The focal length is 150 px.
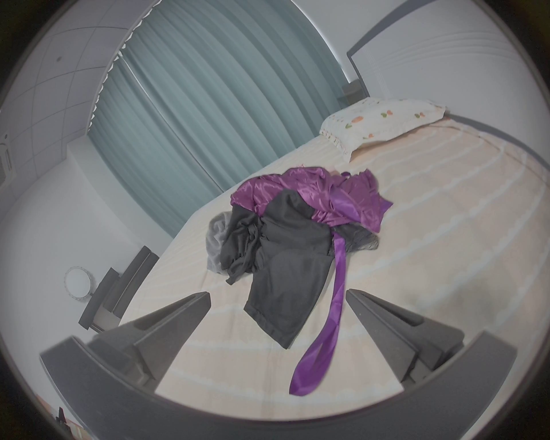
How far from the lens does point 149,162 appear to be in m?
1.55

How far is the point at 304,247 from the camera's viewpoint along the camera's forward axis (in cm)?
26.6

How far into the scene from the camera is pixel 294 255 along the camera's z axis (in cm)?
25.8

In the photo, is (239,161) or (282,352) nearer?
(282,352)

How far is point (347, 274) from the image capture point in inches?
8.11

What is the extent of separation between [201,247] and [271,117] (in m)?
1.23

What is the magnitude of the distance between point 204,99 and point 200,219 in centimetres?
115.7

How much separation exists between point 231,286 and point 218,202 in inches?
39.36

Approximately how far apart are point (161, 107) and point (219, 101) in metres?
0.72

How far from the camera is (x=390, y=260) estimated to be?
0.18 metres

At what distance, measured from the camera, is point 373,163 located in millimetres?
362

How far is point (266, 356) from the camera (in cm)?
17.2

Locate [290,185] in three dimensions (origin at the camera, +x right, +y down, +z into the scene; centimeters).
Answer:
(3.9, -8.3, 35.1)

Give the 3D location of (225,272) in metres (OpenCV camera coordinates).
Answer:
(-0.128, 0.135, 0.362)

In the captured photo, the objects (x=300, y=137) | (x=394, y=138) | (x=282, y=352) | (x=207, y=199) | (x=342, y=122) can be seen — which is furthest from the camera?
(x=207, y=199)

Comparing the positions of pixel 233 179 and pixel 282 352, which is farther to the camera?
pixel 233 179

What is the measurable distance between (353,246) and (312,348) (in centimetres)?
16.5

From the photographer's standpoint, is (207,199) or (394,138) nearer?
(394,138)

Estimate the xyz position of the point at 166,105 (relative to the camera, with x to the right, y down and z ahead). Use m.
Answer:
(-1.160, -1.227, 1.111)

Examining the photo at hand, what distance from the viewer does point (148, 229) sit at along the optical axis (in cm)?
210.9

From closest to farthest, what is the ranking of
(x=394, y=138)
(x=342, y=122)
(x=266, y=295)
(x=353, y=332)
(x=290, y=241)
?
(x=353, y=332), (x=266, y=295), (x=290, y=241), (x=394, y=138), (x=342, y=122)

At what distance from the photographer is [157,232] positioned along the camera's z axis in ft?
7.37

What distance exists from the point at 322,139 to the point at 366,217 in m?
0.80
